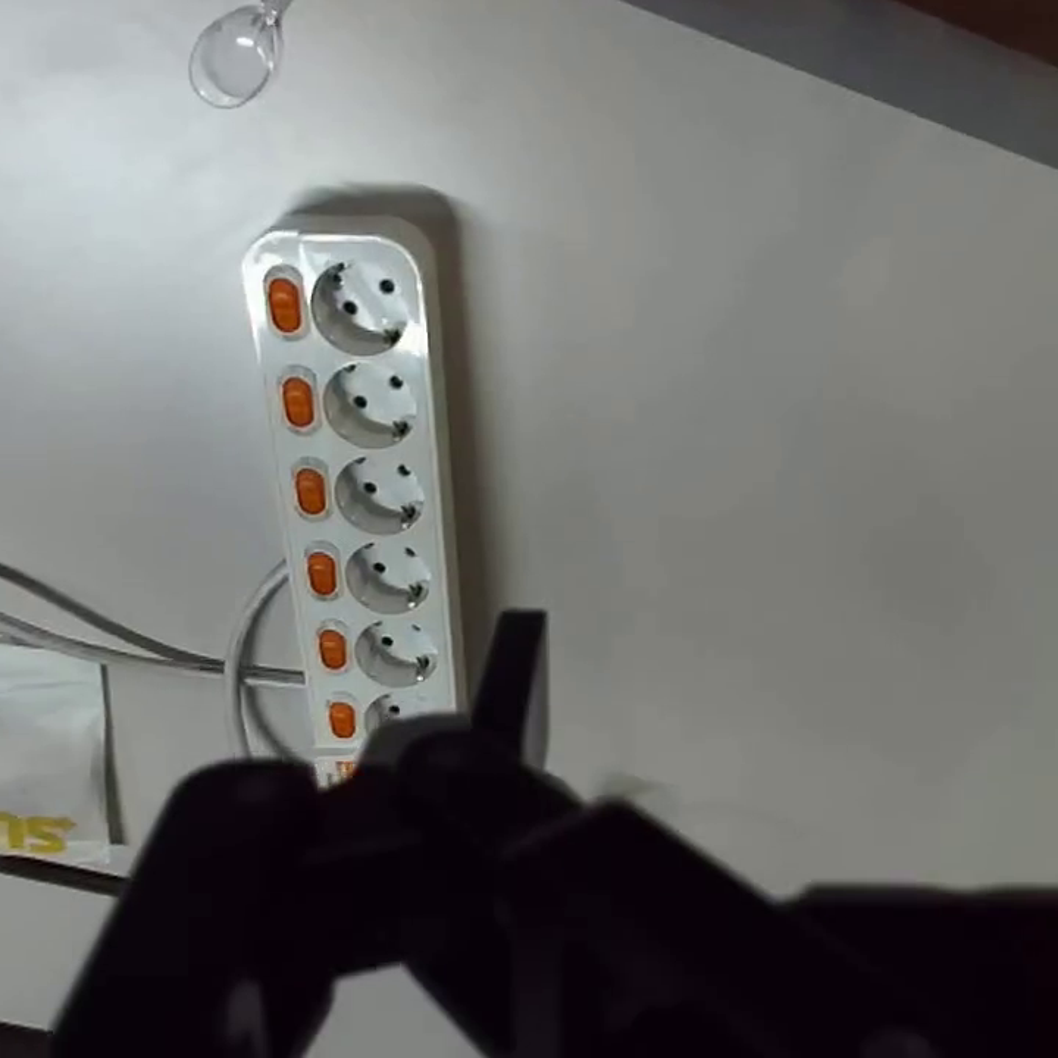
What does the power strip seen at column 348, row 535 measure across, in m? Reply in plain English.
The width of the power strip seen at column 348, row 535 is 0.076 m.

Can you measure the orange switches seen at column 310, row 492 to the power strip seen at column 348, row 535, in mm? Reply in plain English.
The power strip seen at column 348, row 535 lies at a distance from the orange switches seen at column 310, row 492 of about 26 mm.

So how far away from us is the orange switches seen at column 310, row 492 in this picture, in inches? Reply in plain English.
The distance from the camera to the orange switches seen at column 310, row 492 is 18.8 in.

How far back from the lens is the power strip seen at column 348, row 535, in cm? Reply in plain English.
The depth of the power strip seen at column 348, row 535 is 48.9 cm.

